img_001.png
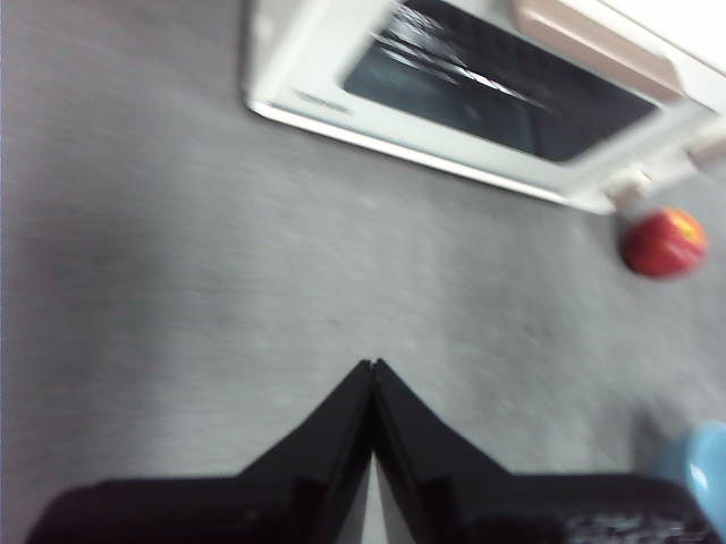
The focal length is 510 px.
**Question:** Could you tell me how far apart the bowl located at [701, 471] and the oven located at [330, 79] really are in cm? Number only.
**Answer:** 46.9

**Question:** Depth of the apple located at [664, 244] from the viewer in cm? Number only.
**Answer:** 54.3

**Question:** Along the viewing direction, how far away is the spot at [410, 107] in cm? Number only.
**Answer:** 36.2

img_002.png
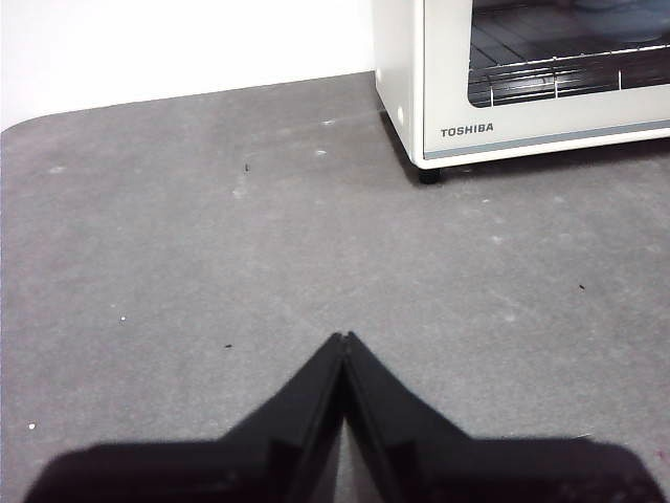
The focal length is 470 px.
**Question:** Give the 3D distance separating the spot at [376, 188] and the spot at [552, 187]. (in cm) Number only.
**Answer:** 14.5

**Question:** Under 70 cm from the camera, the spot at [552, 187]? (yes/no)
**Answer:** yes

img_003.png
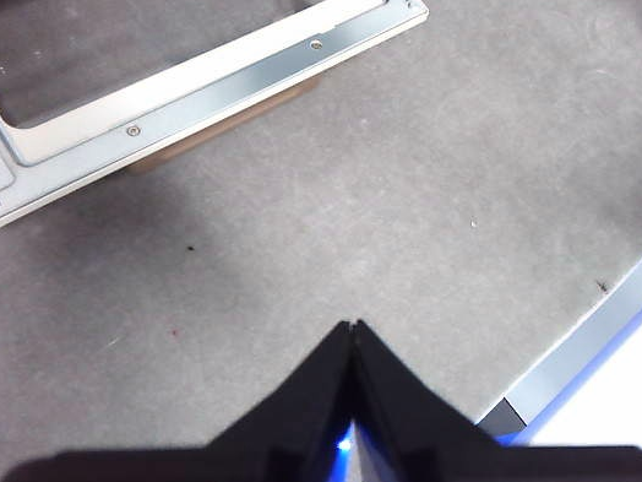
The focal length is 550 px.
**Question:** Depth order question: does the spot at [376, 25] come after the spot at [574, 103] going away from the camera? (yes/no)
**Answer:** no

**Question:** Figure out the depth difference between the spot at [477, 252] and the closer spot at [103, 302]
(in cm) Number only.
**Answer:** 5.1

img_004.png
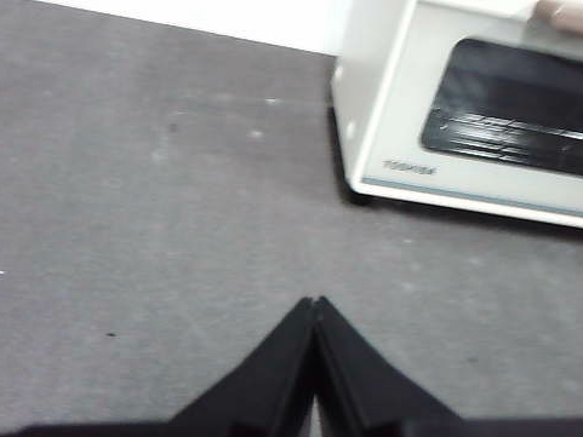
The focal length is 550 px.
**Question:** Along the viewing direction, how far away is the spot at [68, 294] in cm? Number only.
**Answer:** 32.5

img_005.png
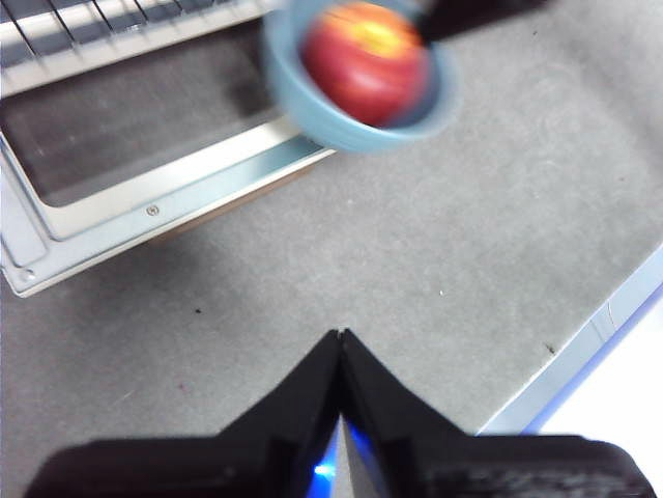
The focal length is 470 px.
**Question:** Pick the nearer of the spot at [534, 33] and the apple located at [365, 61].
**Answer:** apple located at [365, 61]

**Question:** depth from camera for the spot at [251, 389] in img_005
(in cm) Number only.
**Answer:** 31.1

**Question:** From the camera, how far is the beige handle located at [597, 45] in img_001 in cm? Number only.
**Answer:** 27.4

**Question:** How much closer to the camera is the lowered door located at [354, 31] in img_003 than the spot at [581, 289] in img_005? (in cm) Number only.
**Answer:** 6.1

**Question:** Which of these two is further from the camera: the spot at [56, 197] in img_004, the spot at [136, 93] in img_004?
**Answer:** spot at [136, 93] in img_004

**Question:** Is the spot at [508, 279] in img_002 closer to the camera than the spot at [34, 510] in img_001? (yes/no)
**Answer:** no

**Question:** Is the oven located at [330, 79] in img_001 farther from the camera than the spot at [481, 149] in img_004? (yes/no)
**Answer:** no

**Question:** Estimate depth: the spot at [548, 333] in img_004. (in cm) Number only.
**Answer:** 37.8

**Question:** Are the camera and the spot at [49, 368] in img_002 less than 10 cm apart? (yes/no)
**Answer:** no

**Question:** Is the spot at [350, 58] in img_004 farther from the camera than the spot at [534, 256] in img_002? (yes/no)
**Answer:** yes

